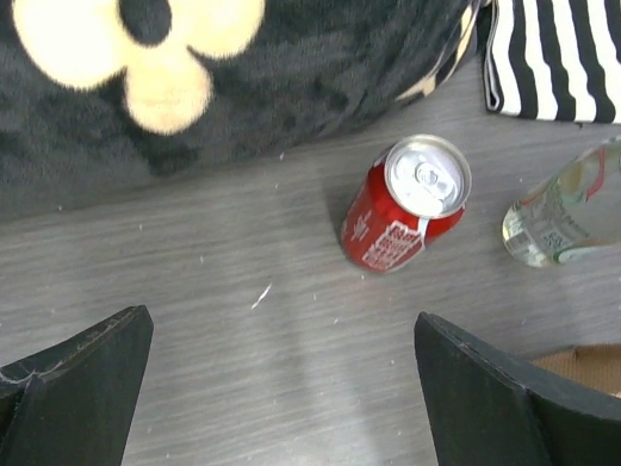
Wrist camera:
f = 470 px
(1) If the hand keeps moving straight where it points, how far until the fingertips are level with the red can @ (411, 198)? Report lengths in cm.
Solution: The red can @ (411, 198): 12.4 cm.
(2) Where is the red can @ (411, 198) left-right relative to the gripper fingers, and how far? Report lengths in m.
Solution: From here, 0.074 m right.
